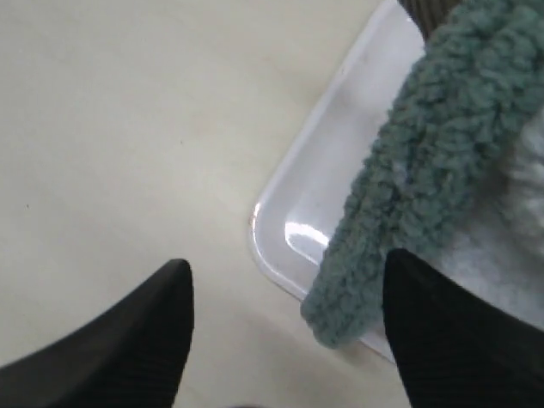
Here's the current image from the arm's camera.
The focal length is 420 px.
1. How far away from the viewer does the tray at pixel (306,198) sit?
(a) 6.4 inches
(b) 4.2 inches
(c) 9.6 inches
c
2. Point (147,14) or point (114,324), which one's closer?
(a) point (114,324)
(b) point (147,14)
a
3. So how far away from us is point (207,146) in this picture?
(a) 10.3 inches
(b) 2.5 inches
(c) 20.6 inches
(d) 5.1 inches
a
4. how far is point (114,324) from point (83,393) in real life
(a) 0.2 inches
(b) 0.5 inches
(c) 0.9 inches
c
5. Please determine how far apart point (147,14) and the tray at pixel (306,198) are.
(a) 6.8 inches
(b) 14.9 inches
a
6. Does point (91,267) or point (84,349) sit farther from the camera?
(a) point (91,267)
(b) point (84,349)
a
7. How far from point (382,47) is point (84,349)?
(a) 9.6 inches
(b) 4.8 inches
a
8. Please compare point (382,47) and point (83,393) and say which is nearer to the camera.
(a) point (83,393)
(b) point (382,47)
a
